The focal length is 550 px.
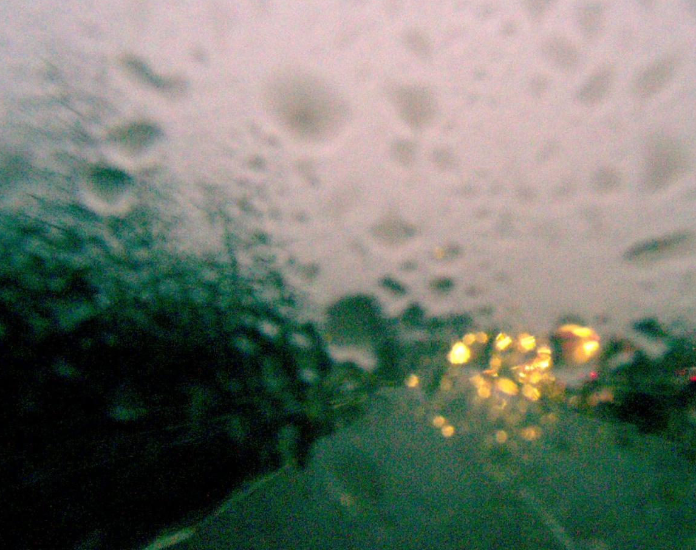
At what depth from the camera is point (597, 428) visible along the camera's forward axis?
563 inches

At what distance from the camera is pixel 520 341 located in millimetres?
3155

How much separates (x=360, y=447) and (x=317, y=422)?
6466 millimetres

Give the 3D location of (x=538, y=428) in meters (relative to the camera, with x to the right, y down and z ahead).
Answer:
(5.35, 4.24, 14.58)

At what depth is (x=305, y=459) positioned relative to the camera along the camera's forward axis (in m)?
10.8

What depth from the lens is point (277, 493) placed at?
7.73 m

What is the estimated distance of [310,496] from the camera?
7.42m

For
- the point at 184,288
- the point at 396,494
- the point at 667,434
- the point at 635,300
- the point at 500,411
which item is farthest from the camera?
the point at 184,288

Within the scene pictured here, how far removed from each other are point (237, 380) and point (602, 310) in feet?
117

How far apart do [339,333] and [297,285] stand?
3113cm

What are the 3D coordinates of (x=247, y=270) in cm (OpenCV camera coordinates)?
(-738, -19, 4363)

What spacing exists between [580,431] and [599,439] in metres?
1.98

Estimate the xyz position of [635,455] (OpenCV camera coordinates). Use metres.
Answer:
(5.45, 3.34, 9.51)

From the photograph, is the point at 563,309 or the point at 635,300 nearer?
the point at 635,300

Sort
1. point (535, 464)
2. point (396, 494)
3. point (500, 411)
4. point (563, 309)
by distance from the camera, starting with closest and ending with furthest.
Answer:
point (563, 309) < point (396, 494) < point (535, 464) < point (500, 411)

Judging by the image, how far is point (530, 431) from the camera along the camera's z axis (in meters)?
14.1

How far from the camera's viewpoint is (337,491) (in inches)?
302

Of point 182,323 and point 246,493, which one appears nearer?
point 246,493

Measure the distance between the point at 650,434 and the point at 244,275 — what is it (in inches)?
1362

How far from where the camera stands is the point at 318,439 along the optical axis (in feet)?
46.1

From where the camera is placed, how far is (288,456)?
11072 millimetres

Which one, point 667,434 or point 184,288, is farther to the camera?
point 184,288

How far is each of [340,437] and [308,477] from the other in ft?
18.1
